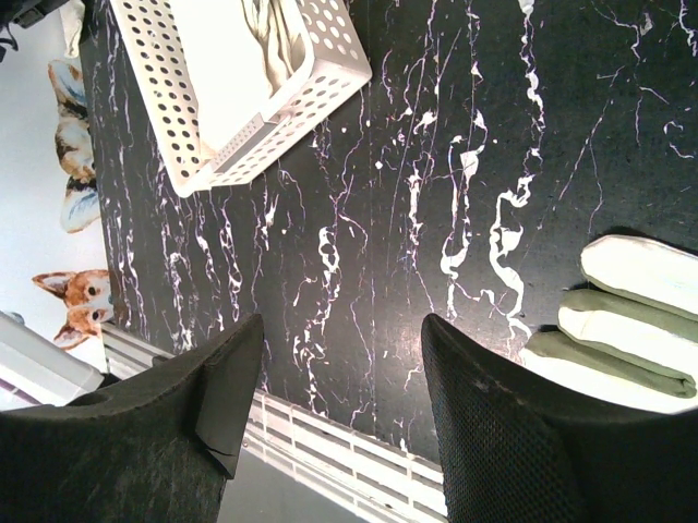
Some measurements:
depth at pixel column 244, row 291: 507 millimetres
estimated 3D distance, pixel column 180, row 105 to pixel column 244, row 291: 214 millimetres
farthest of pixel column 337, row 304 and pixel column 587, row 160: pixel column 337, row 304
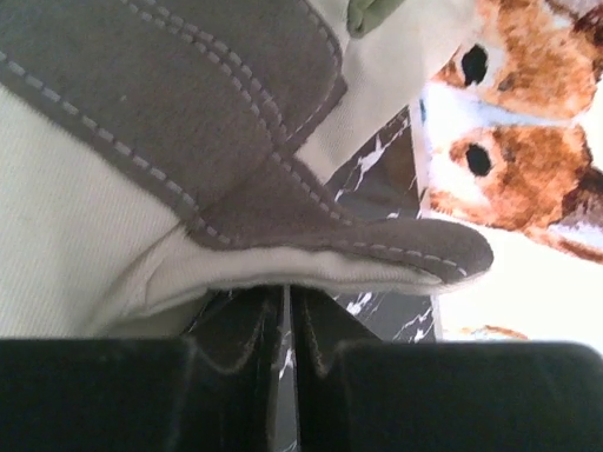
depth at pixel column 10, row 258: 79 millimetres
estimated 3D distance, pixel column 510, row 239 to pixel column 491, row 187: 31 millimetres
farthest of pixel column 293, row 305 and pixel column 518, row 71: pixel column 518, row 71
